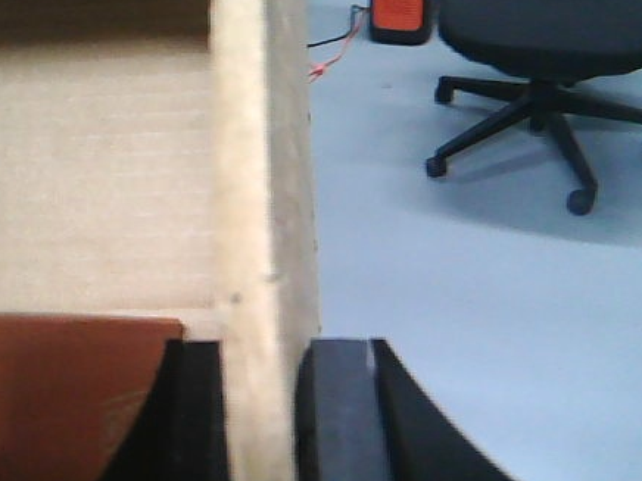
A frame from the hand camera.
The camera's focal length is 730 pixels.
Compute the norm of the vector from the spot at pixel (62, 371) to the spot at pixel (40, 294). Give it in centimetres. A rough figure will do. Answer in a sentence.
Taking depth into account, the spot at pixel (62, 371) and the spot at pixel (40, 294) are 11 cm apart.
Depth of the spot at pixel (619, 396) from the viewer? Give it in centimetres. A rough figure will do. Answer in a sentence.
The camera sees the spot at pixel (619, 396) at a depth of 138 cm.
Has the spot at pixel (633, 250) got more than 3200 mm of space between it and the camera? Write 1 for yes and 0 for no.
0
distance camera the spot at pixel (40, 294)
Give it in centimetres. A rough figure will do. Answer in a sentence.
The range from the camera to the spot at pixel (40, 294) is 28 cm.
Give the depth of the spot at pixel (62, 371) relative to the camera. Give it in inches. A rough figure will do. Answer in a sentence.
In this image, the depth of the spot at pixel (62, 371) is roughly 7 in.
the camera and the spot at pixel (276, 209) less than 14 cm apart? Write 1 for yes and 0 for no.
1
